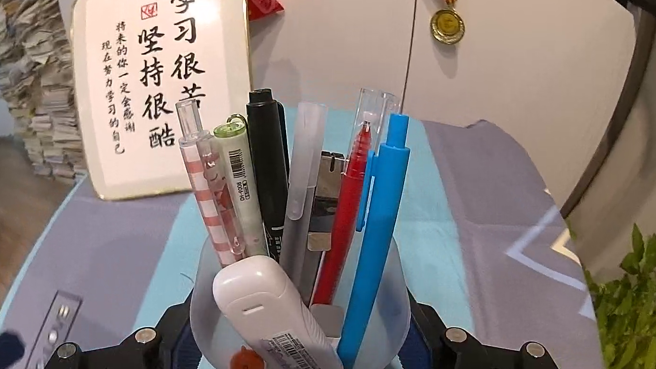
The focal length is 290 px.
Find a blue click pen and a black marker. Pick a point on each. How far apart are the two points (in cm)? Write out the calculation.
Blue click pen: pixel (388, 165), depth ≈ 8.4 cm
Black marker: pixel (263, 114), depth ≈ 8.5 cm
Offset across the image ≈ 4.0 cm
Depth offset = 8.5 − 8.4 = 0.1 cm
Straight-line distance = √(offset across the image² + depth offset²) = √(4.0² + 0.1²) = 4.0 cm
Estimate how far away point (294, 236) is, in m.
0.10
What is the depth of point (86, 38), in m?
0.20
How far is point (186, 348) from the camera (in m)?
0.08
